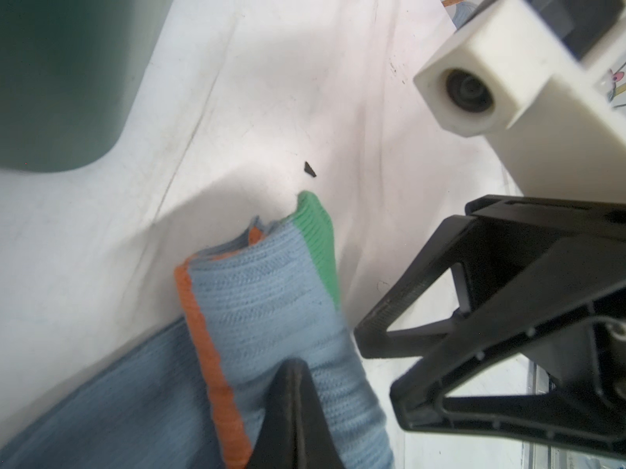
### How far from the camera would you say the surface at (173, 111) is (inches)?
4.5 inches.

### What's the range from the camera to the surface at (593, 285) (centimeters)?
7.7 centimeters.

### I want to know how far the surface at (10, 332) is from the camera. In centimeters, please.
7.0 centimeters.

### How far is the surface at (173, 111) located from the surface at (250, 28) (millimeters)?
83 millimeters.

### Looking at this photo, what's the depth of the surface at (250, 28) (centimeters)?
15.7 centimeters.

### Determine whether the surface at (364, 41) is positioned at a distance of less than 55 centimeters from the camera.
Yep.

